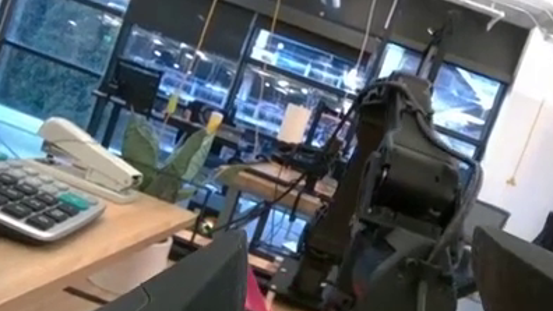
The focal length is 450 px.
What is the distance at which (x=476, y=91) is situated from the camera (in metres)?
4.136

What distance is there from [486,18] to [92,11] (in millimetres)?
3482

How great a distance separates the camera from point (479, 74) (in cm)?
408.7

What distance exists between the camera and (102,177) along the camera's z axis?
49.3 cm

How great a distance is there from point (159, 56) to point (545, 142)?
352.2cm

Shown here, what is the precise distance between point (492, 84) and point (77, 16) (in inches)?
145.19

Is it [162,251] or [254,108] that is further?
[254,108]

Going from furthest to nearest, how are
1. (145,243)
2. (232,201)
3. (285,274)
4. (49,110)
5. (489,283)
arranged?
(49,110) → (232,201) → (285,274) → (145,243) → (489,283)

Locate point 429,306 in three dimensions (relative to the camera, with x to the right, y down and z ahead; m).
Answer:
(0.092, 0.091, 0.263)

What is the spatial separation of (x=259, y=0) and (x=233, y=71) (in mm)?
653

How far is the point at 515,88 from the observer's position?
4.045 metres

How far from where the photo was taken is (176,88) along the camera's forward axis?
12.749ft

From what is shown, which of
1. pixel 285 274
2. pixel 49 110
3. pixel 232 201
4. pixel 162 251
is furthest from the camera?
pixel 49 110

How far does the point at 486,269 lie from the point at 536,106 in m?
4.604

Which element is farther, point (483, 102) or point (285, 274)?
point (483, 102)

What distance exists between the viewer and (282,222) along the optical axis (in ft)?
8.657

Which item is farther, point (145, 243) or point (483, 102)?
point (483, 102)

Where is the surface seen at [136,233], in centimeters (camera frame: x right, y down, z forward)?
(-12.6, 7.1, 42.0)

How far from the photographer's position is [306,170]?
218.0cm

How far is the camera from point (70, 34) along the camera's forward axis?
387.7 centimetres

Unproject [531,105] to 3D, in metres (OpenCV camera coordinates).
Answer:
(2.379, -0.471, 4.012)

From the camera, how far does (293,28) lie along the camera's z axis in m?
3.982

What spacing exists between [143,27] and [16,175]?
3.781 metres
